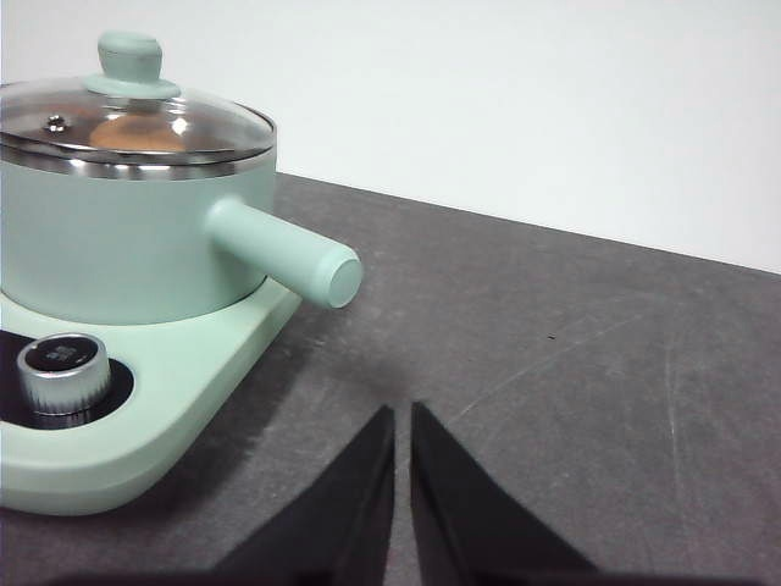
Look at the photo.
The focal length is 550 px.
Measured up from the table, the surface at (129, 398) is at 5.5 cm.
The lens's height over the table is 22.5 cm.
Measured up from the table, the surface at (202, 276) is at 8.0 cm.
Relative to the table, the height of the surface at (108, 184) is 13.1 cm.
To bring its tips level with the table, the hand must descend 14.3 cm.
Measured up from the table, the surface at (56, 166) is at 13.6 cm.
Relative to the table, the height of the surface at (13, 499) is 3.5 cm.
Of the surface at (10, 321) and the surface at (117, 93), the surface at (10, 321) is lower.
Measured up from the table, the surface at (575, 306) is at 0.0 cm.
